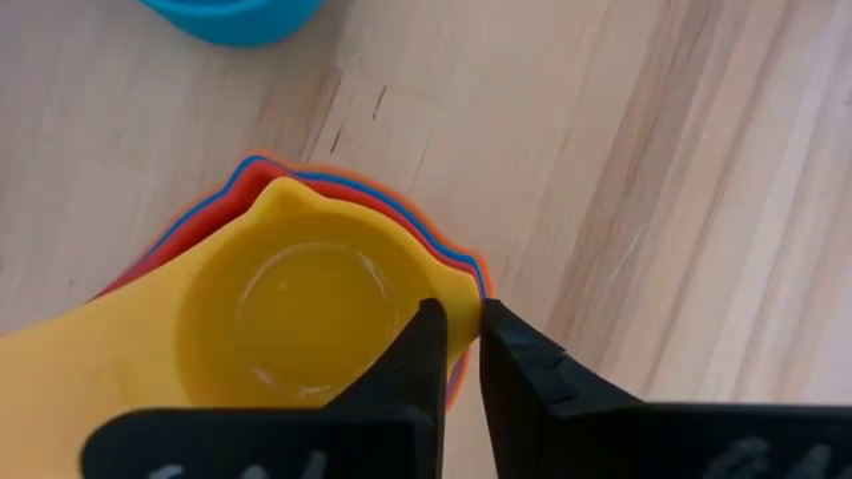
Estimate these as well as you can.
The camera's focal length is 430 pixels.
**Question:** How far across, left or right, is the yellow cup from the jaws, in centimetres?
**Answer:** 5.9 centimeters left

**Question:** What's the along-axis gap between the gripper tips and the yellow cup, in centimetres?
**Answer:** 1.7 centimeters

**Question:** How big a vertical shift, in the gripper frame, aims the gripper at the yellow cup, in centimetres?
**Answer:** 1.2 centimeters down

